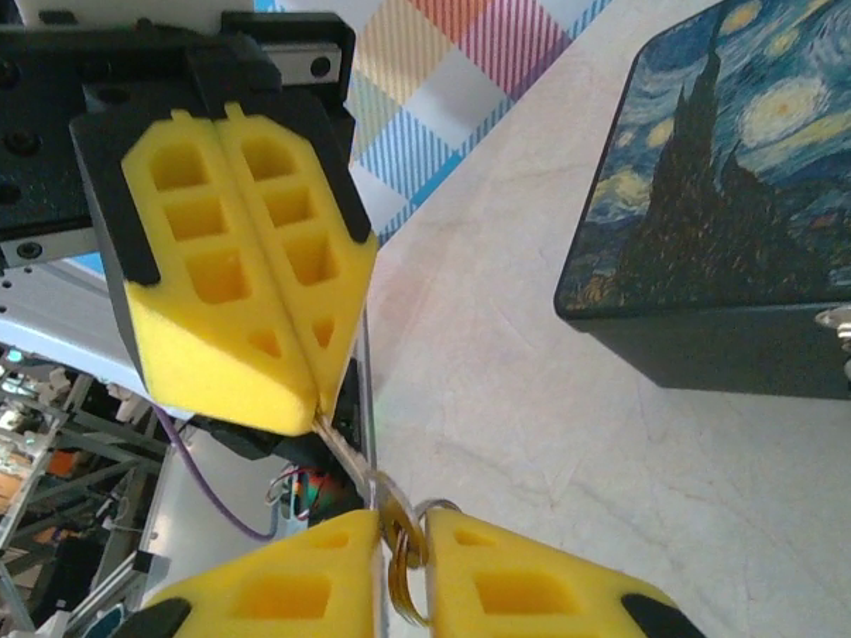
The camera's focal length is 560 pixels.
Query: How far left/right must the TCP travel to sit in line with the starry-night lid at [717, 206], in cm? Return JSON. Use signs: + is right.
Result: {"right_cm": 12.7}
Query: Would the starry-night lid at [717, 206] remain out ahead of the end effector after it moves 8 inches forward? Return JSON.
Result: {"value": false}
